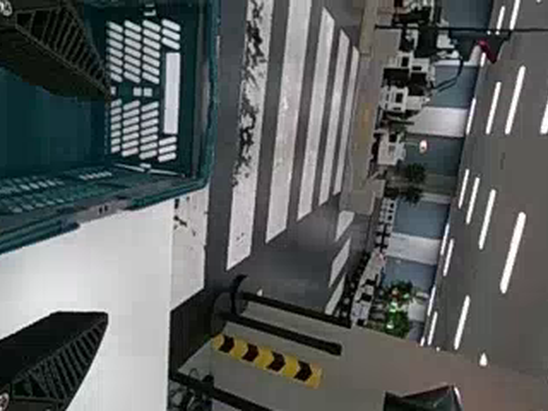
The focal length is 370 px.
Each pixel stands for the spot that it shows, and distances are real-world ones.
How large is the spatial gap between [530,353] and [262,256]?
3.379m

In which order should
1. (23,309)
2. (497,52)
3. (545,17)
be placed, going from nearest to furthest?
(23,309)
(497,52)
(545,17)

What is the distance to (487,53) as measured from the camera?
5.460m

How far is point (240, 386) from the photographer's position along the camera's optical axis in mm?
2642

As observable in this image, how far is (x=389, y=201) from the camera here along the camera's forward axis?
1480.3 centimetres

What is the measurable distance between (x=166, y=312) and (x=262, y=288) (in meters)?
2.947

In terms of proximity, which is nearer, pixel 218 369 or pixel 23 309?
pixel 23 309

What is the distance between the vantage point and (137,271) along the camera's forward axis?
1.869 ft

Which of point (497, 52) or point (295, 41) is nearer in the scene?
point (295, 41)

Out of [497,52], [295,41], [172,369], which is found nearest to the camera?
[172,369]

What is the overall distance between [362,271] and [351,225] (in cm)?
306.9

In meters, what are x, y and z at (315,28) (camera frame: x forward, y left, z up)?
(3.579, -0.397, 1.704)

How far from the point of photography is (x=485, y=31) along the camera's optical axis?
5.342 m

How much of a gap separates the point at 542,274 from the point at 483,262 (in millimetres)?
3150

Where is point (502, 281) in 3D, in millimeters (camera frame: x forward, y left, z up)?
(5853, -3457, -1159)

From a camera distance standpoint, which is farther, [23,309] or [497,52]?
[497,52]

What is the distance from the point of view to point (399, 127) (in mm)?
9312

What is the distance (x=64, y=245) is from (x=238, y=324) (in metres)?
2.255

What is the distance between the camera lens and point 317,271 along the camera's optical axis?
5.813 meters

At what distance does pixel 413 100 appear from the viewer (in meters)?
9.050

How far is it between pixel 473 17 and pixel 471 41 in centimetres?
838.7

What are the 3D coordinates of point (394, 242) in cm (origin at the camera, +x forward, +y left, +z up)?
(1483.4, -467.5, -143.8)

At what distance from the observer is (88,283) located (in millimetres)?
475
